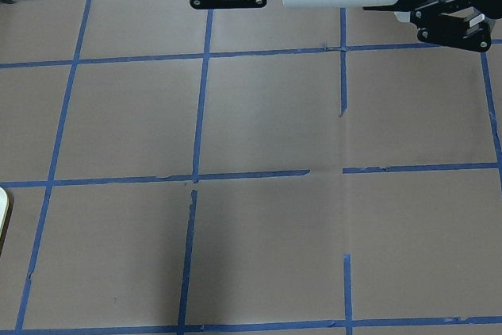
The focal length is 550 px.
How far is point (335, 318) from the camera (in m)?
0.789
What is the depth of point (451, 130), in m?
0.904
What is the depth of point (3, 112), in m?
0.970
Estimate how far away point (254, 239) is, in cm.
84.5
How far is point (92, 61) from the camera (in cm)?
99.7
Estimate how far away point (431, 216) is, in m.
0.843
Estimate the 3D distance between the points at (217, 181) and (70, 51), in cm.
39.7
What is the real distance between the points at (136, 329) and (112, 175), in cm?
25.9
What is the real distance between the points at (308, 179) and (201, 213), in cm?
17.7
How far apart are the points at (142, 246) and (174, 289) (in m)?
0.088
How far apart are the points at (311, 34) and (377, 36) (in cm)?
11.8
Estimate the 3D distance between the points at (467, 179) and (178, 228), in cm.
45.8
